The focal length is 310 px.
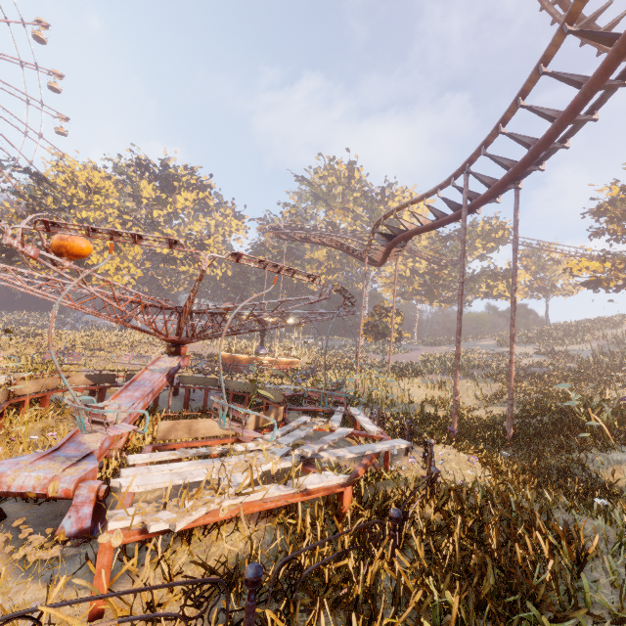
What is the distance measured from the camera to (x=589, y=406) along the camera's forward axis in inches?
402

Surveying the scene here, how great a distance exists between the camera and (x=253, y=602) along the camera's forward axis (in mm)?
2660

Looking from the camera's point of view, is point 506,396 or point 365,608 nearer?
point 365,608

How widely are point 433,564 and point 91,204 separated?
40543mm

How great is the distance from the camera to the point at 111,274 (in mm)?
34062

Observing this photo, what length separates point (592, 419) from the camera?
10133 mm

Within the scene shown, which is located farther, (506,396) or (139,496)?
(506,396)

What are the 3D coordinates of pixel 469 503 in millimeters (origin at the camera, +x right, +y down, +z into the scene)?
(2588, 3136, 5160)

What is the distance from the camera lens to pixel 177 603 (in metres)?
3.13

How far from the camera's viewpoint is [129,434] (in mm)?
6410

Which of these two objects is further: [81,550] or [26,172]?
[26,172]

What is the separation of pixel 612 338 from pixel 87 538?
48.8 metres

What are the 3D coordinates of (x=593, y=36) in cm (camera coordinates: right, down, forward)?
(638, -629, 713)

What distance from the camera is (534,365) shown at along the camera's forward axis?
30.0 metres

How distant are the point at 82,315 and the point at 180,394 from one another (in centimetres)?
7748

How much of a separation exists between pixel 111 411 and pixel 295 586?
2884mm

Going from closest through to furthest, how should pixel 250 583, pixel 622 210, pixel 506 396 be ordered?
pixel 250 583, pixel 506 396, pixel 622 210

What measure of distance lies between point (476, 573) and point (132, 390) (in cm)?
664

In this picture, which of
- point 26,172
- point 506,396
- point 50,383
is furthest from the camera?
point 26,172

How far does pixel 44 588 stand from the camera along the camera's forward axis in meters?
3.24

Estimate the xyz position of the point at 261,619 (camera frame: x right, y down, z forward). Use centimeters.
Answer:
(-44, 263, 269)

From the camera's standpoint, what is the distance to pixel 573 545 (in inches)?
145

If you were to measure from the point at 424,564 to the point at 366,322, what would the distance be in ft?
118
